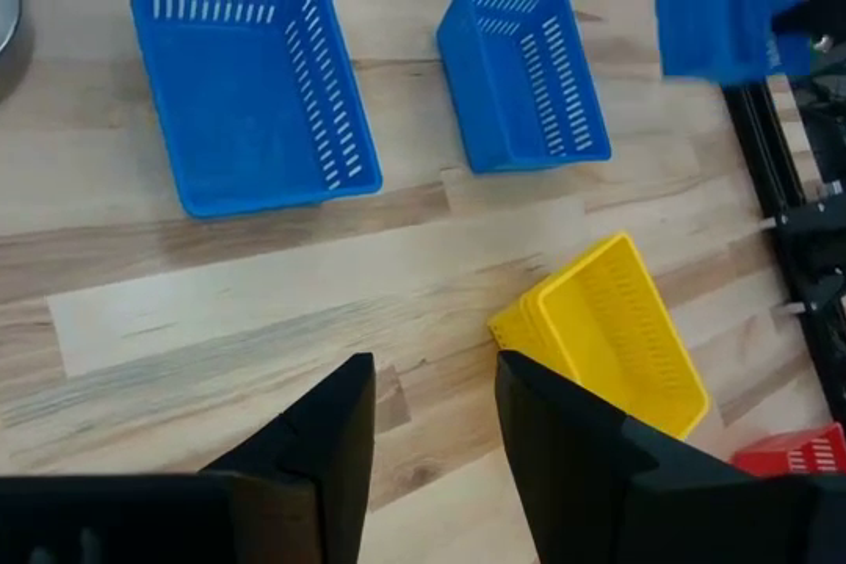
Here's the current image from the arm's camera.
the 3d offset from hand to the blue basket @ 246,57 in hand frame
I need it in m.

Left: 0.103 m, then up: 0.084 m, then forward: 0.261 m.

